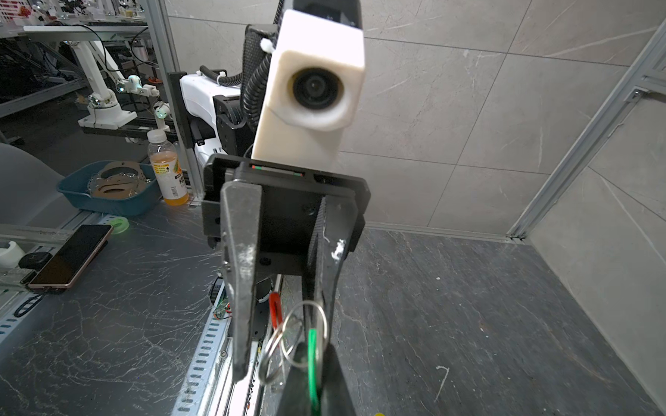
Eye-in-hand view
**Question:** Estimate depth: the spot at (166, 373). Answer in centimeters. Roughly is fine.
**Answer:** roughly 41 cm

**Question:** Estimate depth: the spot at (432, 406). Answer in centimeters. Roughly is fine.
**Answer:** roughly 43 cm

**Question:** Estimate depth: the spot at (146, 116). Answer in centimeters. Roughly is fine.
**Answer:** roughly 113 cm

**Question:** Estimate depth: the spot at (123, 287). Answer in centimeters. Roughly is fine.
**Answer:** roughly 50 cm

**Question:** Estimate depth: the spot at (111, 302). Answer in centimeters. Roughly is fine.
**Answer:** roughly 48 cm

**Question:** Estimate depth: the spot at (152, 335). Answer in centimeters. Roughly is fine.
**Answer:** roughly 45 cm

